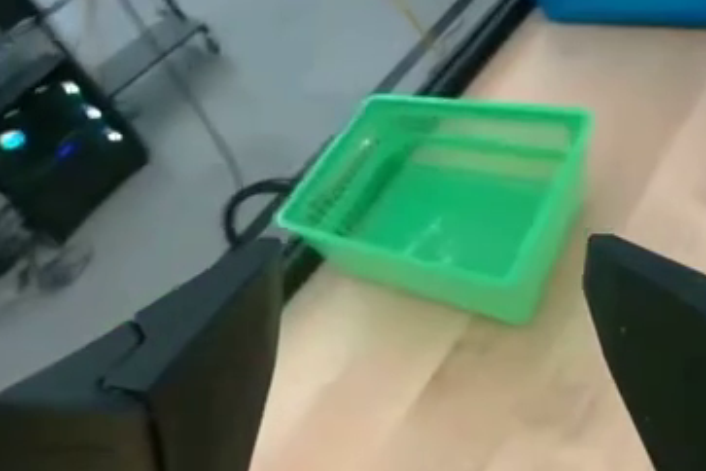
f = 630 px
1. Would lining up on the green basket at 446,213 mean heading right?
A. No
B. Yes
B
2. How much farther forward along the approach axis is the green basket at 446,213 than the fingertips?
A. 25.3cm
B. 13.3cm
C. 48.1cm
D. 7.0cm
A
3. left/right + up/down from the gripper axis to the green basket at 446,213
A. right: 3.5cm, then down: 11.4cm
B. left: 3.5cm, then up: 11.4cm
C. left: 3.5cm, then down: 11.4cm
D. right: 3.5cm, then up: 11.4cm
A
